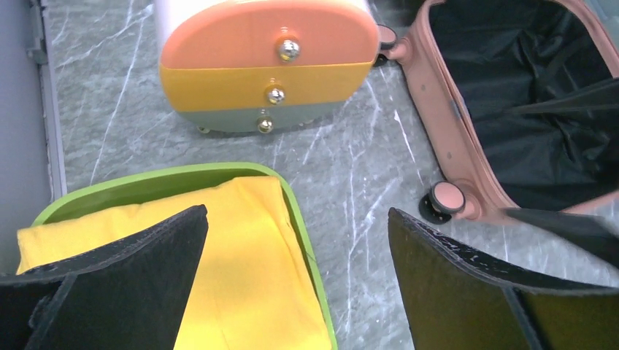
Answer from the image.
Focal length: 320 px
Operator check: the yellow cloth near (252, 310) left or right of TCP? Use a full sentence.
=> Relative to the gripper, the yellow cloth near (252, 310) is on the left.
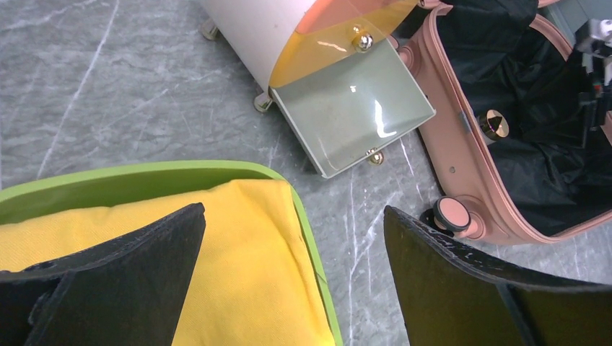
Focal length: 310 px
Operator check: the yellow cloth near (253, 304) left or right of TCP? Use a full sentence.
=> Relative to the gripper, the yellow cloth near (253, 304) is on the left.
